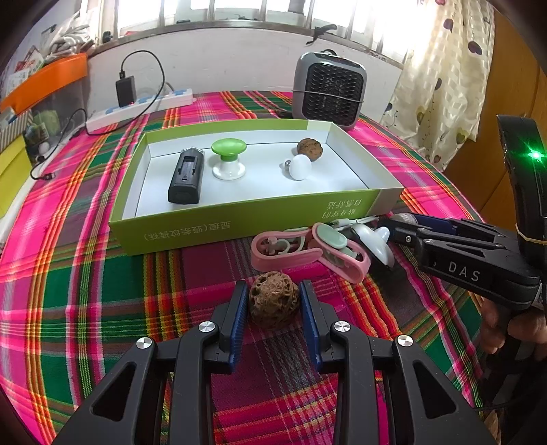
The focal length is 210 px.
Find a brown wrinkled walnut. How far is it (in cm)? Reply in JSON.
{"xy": [274, 297], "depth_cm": 10.0}
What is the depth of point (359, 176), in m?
0.23
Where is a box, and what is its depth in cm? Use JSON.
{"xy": [348, 182], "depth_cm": 21.5}
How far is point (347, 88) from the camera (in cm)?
25.5
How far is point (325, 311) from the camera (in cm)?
8.9
